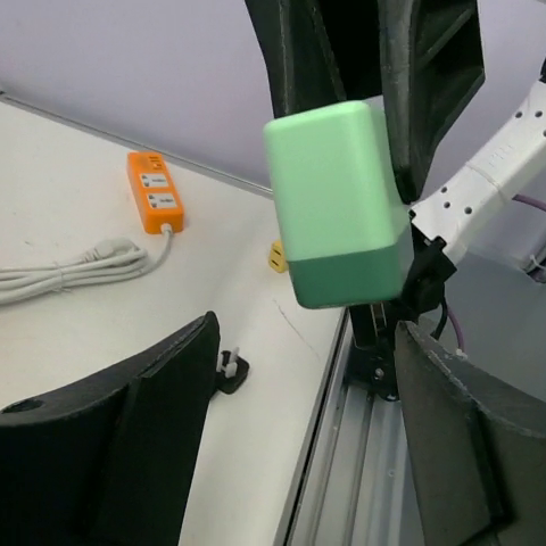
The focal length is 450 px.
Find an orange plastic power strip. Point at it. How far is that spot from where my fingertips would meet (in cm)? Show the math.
Where the fingertips would meet: at (305, 328), depth ≈ 14.9 cm
Orange plastic power strip: at (149, 176), depth ≈ 62.2 cm
Forward = object depth − fingertip depth = 62.2 − 14.9 = 47.3 cm
Right of the fingertips ≈ -23.8 cm
Down from the fingertips ≈ -15.7 cm
Distance = √(forward² + right² + down²) = √(47.3² + (-23.8)² + (-15.7)²) = 55.2 cm
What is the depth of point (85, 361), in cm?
42.2
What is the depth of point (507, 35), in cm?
58.0
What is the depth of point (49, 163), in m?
0.637
